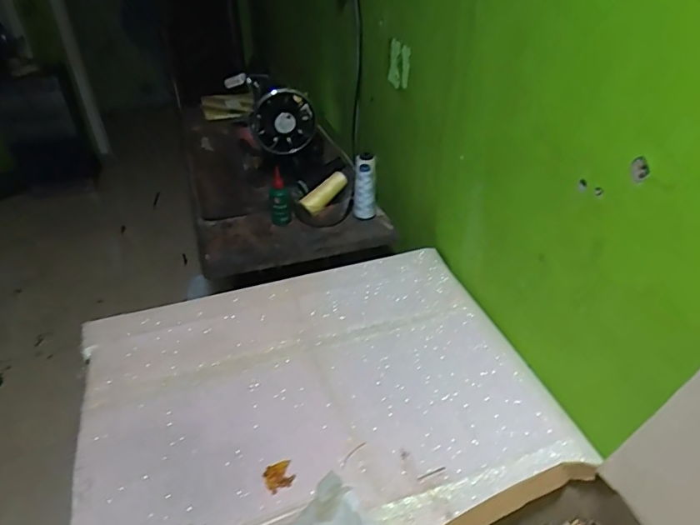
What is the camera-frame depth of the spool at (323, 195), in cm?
101.2
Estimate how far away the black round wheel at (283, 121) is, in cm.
103.3
